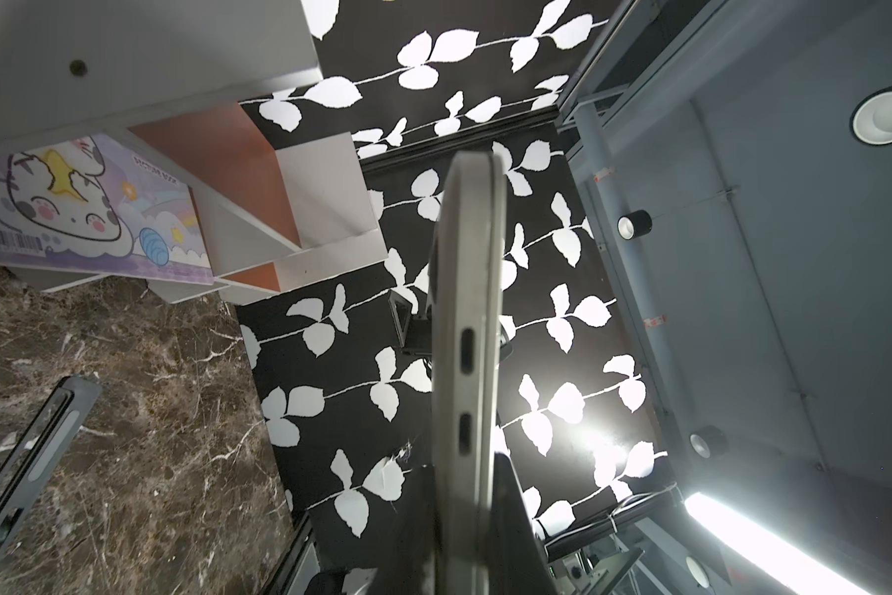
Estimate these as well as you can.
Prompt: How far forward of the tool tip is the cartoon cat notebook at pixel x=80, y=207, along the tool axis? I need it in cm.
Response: 22.0 cm

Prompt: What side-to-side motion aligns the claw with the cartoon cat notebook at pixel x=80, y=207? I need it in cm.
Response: left by 31.2 cm

